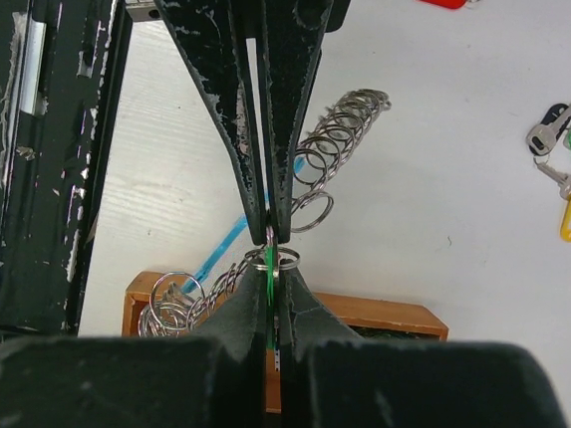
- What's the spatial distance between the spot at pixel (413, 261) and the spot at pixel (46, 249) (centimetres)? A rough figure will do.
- 32cm
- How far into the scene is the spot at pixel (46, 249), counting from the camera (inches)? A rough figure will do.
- 13in
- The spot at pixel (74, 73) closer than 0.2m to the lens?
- nope
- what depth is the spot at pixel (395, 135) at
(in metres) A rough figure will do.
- 0.34m
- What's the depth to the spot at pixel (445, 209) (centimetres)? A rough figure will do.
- 35cm
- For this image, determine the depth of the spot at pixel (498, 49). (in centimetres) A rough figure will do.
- 33cm
